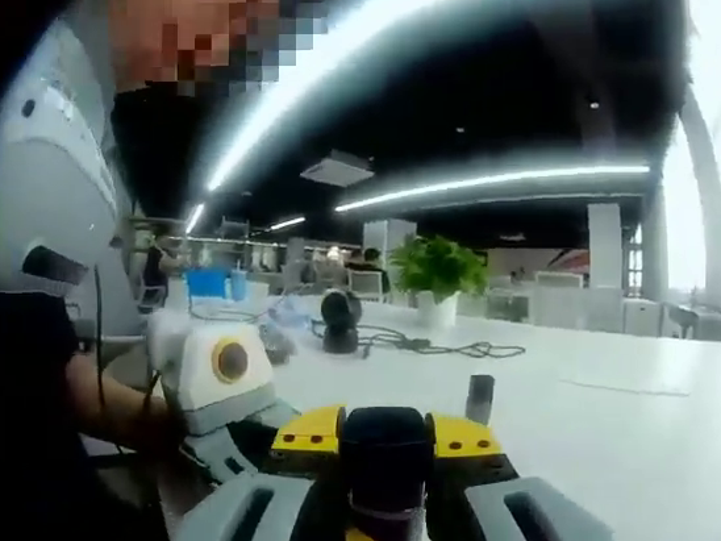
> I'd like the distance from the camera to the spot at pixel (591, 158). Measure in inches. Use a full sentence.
The spot at pixel (591, 158) lies at roughly 93.5 inches from the camera.
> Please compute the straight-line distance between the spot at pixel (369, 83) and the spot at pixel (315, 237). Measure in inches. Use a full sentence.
In the real scene, the spot at pixel (369, 83) and the spot at pixel (315, 237) are separated by 141.5 inches, point to point.
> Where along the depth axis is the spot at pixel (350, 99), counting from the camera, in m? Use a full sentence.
Along the camera's viewing axis, the spot at pixel (350, 99) is 2.398 metres out.
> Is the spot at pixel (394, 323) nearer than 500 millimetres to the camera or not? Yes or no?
no
